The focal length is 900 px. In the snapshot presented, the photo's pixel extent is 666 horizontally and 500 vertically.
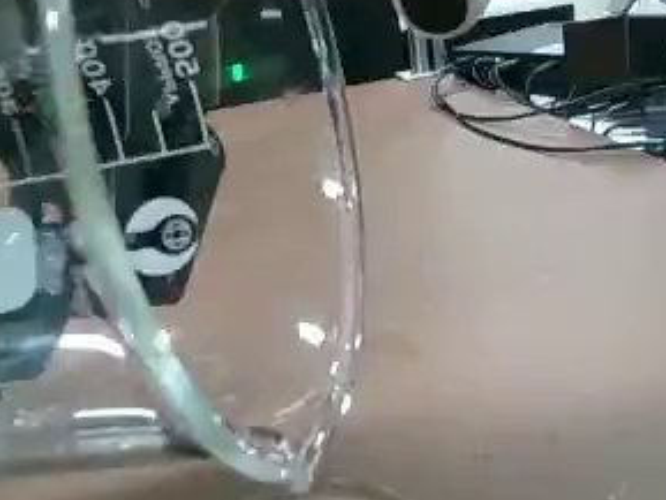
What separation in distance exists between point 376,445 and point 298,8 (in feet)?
0.833

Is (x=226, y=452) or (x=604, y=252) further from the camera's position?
(x=604, y=252)

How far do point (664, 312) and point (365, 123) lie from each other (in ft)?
2.056

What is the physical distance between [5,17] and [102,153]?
0.040 meters

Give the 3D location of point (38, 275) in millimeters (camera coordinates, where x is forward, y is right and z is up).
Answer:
(224, -72, -6)

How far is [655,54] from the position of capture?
3.128ft

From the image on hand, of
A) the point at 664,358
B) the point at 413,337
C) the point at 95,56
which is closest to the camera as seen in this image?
the point at 95,56

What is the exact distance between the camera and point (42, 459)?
23.0 cm

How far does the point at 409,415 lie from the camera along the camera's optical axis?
1.521 ft

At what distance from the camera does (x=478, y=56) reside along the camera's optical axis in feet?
4.045

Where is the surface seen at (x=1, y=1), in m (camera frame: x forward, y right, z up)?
(0.219, -0.079, 0.060)

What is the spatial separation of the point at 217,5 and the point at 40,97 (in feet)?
0.171

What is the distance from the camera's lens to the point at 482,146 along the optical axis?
938mm

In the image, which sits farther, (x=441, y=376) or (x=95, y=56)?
(x=441, y=376)

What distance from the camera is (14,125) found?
0.225m

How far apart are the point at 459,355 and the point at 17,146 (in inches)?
13.29

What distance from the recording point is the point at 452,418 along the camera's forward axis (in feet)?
1.492

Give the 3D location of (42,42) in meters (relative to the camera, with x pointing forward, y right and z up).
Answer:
(0.207, -0.066, 0.047)

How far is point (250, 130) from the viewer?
0.247 metres

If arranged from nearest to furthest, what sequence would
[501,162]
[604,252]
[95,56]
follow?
[95,56] < [604,252] < [501,162]

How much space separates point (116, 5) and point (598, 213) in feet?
1.824

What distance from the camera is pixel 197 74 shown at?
23.5cm

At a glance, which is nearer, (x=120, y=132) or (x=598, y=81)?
(x=120, y=132)
